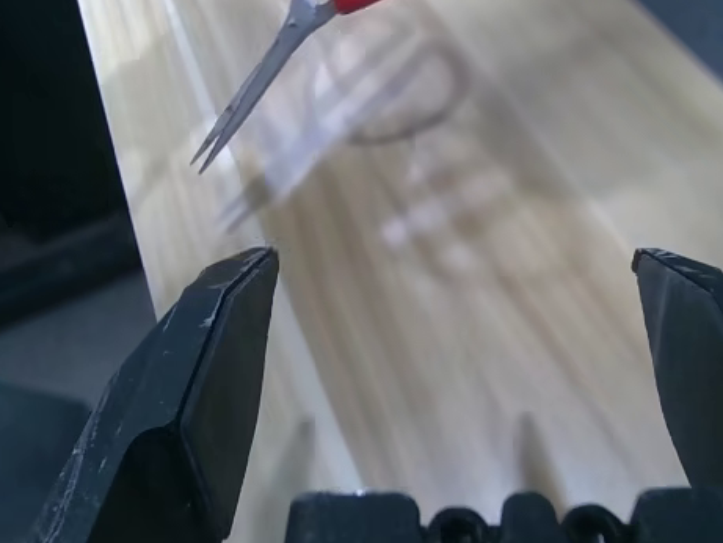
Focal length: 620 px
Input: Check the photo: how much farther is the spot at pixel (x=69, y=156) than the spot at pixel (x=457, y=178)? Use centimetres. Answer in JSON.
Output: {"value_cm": 62.3}
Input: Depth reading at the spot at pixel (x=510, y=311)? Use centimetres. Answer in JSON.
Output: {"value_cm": 24.5}
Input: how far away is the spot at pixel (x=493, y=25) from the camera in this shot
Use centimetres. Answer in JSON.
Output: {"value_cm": 33.2}
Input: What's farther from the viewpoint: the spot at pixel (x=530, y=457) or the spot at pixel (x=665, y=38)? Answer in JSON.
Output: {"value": "spot at pixel (x=665, y=38)"}
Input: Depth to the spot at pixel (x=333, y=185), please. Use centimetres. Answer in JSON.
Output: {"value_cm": 28.6}
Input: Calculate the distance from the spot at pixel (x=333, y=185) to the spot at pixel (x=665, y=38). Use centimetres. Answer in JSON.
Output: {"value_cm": 19.4}
